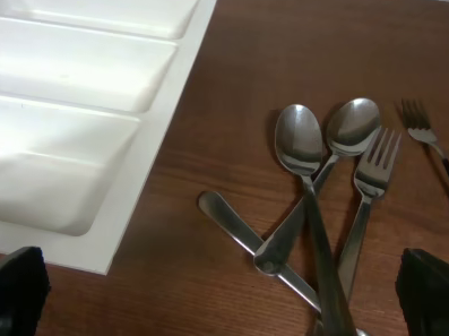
> left or right of the gripper, the metal spoon located at [298, 136]?
Right.
> How far must the jaws travel forward to reach the level of the metal spoon located at [298, 136]?
20.6 cm.
> What's the approach-axis offset to the fork located at [373, 170] from the fingertips?
19.0 cm.
> Is the fork located at [373, 170] to your left, gripper-wise?
No.
